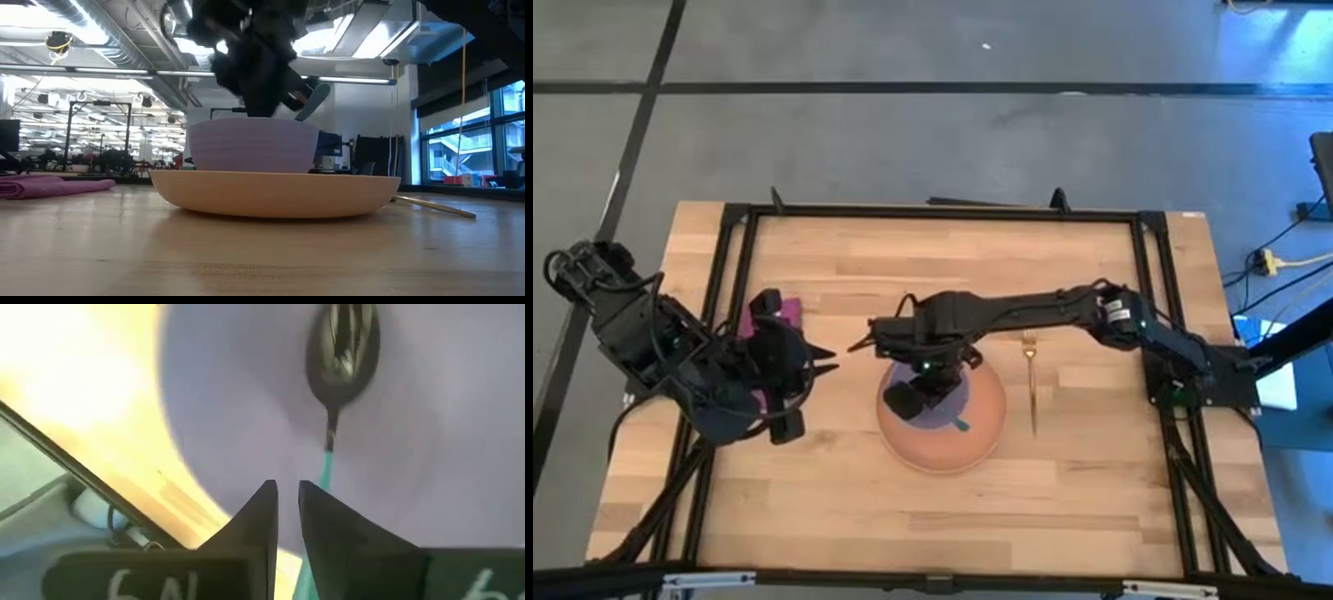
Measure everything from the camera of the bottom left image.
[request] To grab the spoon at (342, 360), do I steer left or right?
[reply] right
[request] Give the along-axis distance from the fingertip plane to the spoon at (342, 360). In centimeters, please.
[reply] approx. 5.7 cm
